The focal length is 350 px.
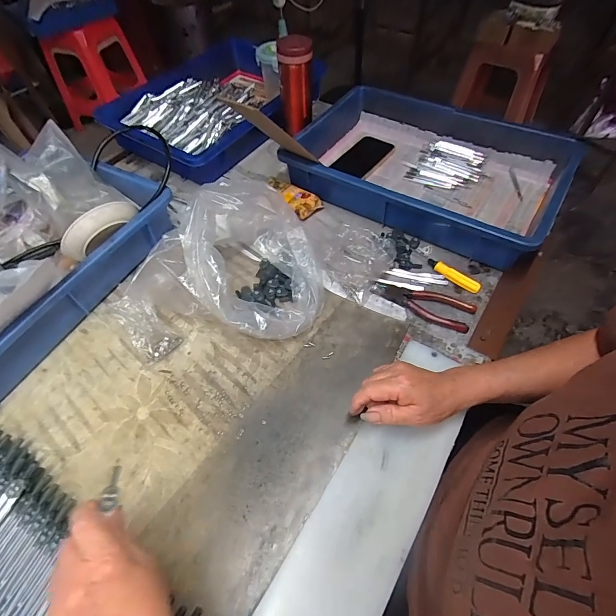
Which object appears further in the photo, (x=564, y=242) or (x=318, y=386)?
(x=564, y=242)

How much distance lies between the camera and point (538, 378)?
36.1 cm

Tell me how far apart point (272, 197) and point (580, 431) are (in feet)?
1.345

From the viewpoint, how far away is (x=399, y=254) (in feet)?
1.797

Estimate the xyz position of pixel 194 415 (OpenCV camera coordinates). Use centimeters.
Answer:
(-13.7, 12.9, 42.7)

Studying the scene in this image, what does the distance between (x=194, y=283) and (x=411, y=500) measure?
1.148ft

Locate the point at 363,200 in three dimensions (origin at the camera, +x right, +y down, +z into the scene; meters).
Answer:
(0.087, -0.171, 0.562)

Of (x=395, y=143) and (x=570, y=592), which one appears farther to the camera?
(x=395, y=143)

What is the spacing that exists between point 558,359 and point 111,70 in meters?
2.253

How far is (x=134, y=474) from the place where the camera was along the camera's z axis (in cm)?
39.1

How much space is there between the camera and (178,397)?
44.1cm

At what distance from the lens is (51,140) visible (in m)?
0.511

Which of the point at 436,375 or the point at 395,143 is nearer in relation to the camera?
the point at 436,375

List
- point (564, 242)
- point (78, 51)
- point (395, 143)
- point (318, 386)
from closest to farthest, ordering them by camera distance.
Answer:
point (318, 386) < point (395, 143) < point (564, 242) < point (78, 51)

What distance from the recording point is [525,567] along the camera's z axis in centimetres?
22.7

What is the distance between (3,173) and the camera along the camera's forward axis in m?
0.488

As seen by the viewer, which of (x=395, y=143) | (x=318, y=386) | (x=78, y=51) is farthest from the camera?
(x=78, y=51)

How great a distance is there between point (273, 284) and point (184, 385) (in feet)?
0.611

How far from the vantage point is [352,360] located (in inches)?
17.84

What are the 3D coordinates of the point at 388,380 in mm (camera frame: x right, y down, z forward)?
(84, 75, 366)

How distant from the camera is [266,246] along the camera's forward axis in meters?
0.541

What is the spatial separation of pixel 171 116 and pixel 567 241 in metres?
1.278

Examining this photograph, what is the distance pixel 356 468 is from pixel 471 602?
0.481 ft
